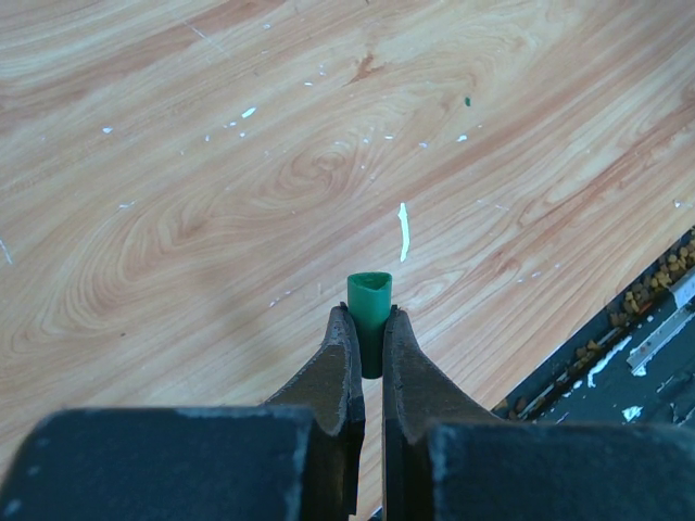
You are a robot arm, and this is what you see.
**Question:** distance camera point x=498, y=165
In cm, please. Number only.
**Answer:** 28.5

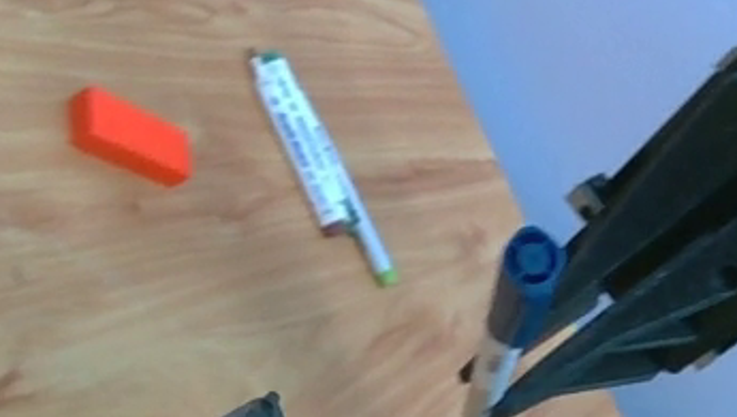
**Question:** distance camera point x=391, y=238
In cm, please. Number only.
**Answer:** 57.6

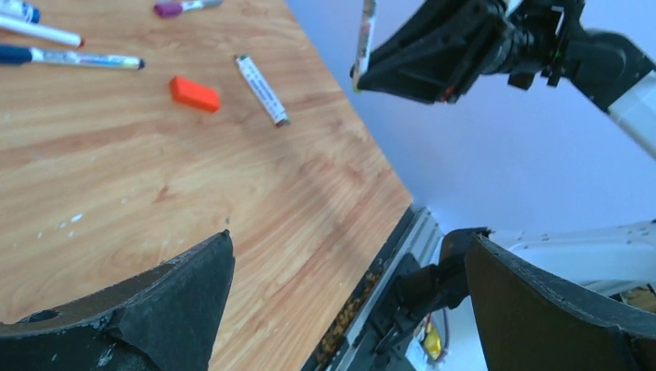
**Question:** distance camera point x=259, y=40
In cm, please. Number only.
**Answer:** 63.0

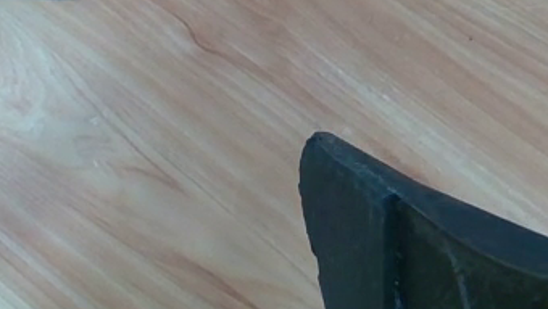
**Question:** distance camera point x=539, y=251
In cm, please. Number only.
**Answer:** 9.3

